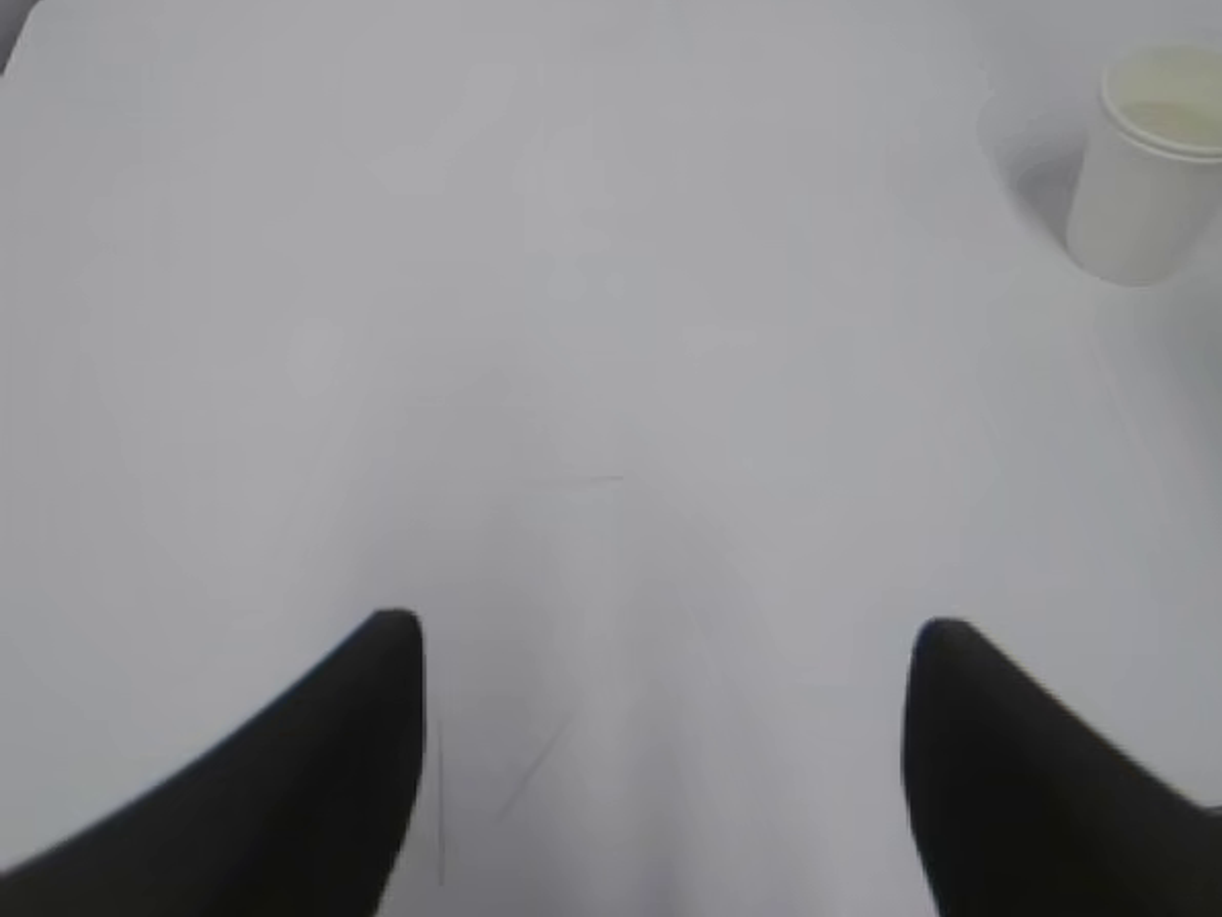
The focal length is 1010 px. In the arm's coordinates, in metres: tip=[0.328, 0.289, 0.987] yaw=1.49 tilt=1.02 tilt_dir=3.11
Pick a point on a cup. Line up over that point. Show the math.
Cup: pixel (1169, 158)
Spot straight below the gripper: below the picture
Gap right in the picture ≈ 0.186 m
Gap up in the picture ≈ 0.270 m
Picture right, in the arm's axes = (cos(yaw), sin(yaw)) = (cos(1.49), sin(1.49)) = (0.081, 0.997)
Picture up, in the arm's axes = (-sin(yaw), cos(yaw)) = (-0.997, 0.081)
Move = gap right * picture right + gap up * picture up = 0.186 * (0.081, 0.997) + 0.270 * (-0.997, 0.081) = (-0.254, 0.207) m
Target = tip + move = (0.328, 0.289) + (-0.254, 0.207) = (0.074, 0.496) m
Length of the move = sqrt((-0.254)^2 + 0.207^2) = 0.328 m
Lined up before moving (within 0.02 m)? 0.328 >= 0.02, so no
